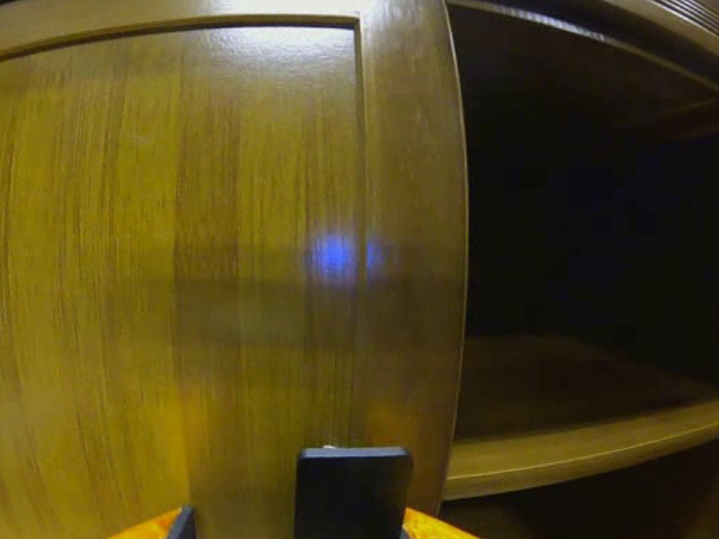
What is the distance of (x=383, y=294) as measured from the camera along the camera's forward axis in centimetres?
12.4

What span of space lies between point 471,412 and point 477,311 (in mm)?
211

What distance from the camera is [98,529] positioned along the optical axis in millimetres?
117

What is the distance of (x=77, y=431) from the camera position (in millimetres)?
115

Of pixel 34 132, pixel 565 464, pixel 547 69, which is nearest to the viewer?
pixel 34 132

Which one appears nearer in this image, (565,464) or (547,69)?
(565,464)

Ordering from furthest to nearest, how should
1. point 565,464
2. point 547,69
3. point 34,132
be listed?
point 547,69 > point 565,464 > point 34,132

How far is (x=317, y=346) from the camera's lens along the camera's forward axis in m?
0.12

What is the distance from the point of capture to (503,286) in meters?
0.42

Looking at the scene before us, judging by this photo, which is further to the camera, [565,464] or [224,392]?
[565,464]

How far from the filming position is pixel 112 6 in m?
0.10

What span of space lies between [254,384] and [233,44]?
0.11m

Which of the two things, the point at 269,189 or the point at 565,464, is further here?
the point at 565,464

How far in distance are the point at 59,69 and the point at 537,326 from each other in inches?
17.28

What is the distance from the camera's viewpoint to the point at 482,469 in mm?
152

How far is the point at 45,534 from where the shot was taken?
0.371 feet

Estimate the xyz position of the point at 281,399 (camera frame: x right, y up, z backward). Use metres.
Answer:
(-0.022, -0.042, -0.122)

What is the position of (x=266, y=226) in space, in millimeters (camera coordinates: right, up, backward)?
(-25, 14, -119)

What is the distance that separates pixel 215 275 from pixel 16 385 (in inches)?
3.24

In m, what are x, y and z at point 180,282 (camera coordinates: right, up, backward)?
(-0.049, -0.003, -0.116)

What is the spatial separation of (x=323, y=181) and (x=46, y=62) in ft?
0.33

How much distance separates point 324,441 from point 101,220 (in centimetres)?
9.9

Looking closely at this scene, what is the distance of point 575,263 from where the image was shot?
40.9cm
